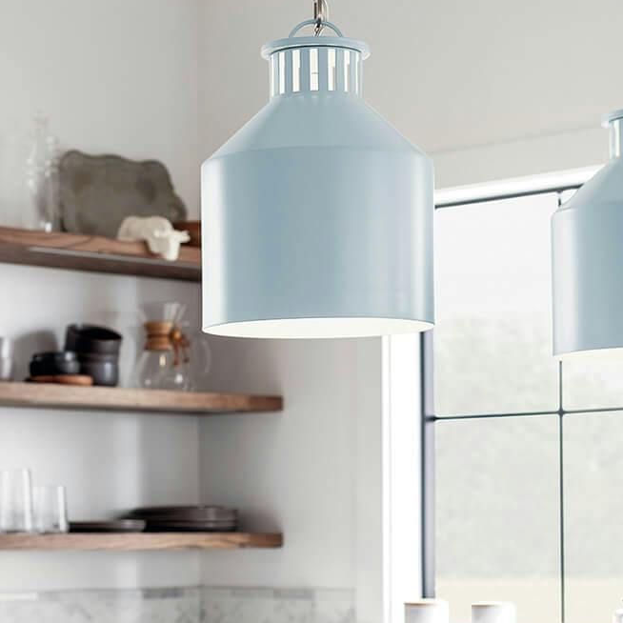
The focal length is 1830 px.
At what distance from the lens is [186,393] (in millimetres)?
5128

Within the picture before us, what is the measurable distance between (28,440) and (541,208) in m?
1.53

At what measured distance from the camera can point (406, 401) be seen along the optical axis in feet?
16.7

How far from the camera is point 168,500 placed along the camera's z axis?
17.7ft

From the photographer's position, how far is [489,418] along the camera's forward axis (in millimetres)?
4914

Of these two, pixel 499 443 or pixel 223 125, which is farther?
pixel 499 443

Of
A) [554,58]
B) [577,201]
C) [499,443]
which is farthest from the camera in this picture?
[499,443]

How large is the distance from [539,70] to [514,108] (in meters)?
0.11

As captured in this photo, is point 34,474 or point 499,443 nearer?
point 34,474

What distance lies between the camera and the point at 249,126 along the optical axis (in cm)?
180

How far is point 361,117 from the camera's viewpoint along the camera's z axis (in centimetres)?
174

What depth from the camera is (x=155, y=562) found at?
5327mm

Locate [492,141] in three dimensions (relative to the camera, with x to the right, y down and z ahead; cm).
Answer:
(47, -44, 481)

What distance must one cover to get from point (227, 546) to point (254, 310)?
3.52 meters

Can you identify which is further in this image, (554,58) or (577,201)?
(554,58)

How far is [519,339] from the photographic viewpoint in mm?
5254

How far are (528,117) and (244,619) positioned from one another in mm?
1677

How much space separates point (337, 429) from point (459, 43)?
1.11 m

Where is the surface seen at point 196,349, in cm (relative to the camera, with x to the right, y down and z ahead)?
(-33, 11, 533)

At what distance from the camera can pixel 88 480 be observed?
5.17 m

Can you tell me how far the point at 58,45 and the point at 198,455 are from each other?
1.29 metres

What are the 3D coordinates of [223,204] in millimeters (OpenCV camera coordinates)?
(-82, -100, 1712)

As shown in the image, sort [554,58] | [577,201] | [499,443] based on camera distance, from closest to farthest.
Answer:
[577,201] → [554,58] → [499,443]
